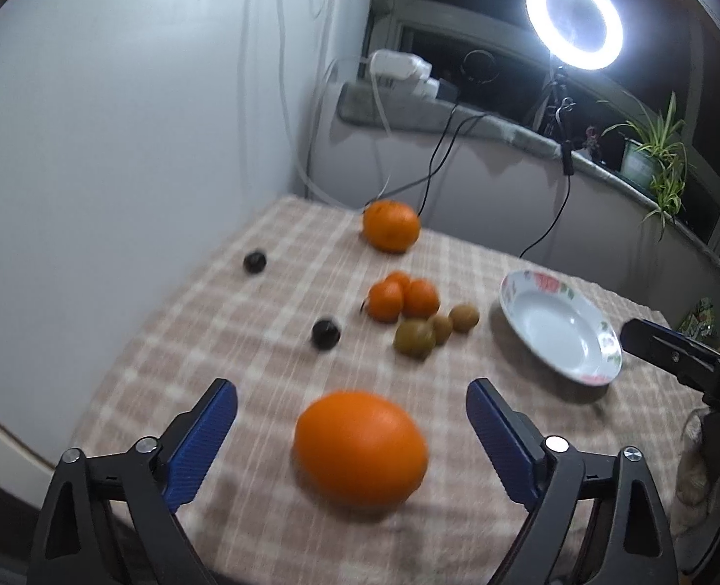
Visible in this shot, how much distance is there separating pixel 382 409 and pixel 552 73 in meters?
0.735

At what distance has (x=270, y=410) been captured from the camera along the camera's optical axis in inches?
7.71

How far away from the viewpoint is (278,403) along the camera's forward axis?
20.2cm

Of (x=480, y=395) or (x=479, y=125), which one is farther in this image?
(x=479, y=125)

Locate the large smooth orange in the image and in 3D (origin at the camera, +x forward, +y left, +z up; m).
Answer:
(360, 450), at (0.130, -0.001, -0.075)

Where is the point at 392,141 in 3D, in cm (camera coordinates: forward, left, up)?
(52.1, -6.1, 28.4)

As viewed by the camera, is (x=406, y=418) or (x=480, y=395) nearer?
(x=480, y=395)

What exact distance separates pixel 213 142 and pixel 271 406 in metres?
0.262

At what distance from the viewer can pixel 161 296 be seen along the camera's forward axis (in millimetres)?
248

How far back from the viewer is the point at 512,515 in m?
0.150

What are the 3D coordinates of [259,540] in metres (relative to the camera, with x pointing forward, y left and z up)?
(0.123, 0.056, -0.142)

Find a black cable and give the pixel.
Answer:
(430, 174)

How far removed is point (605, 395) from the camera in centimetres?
24.3

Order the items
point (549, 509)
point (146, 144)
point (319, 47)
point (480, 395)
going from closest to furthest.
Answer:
1. point (549, 509)
2. point (480, 395)
3. point (146, 144)
4. point (319, 47)

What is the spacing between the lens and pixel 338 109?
48.4 cm

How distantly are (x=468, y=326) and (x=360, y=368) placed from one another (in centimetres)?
11.9

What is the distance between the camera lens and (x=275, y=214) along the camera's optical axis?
0.418 meters

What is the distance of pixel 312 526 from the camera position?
0.451ft

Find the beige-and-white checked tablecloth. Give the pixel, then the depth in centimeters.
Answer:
[269, 522], 13.4 centimeters

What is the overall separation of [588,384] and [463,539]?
18.2 cm
